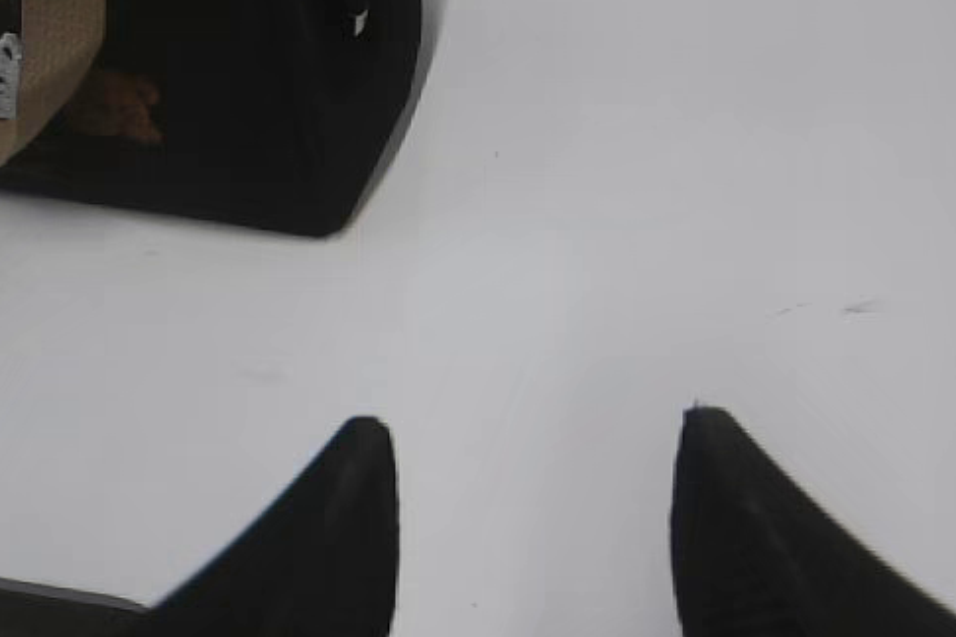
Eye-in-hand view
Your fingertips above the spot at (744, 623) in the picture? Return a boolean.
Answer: True
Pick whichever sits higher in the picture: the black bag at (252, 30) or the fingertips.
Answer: The black bag at (252, 30)
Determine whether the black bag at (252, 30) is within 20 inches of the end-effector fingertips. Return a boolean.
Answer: True
